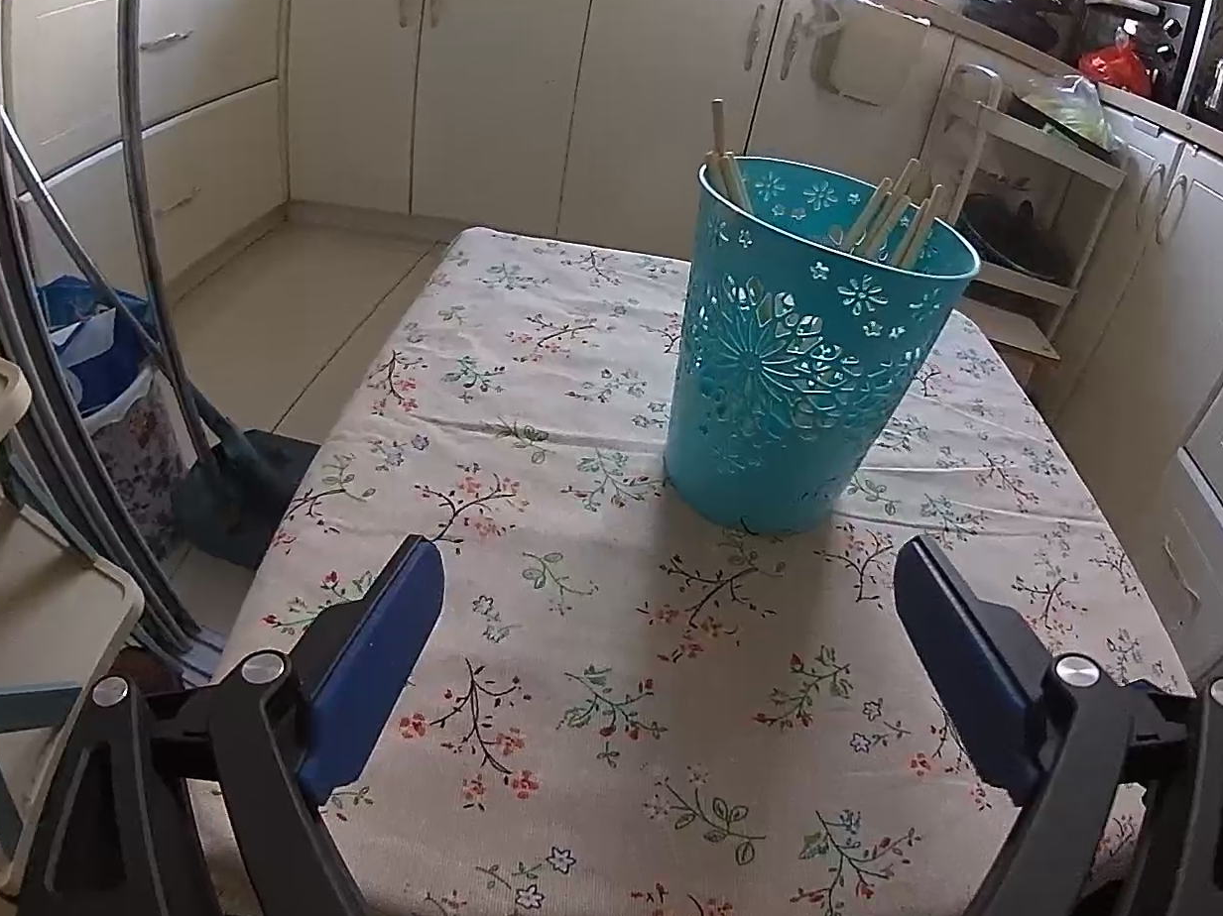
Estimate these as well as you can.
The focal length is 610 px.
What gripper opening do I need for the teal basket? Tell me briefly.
About 108 mm across.

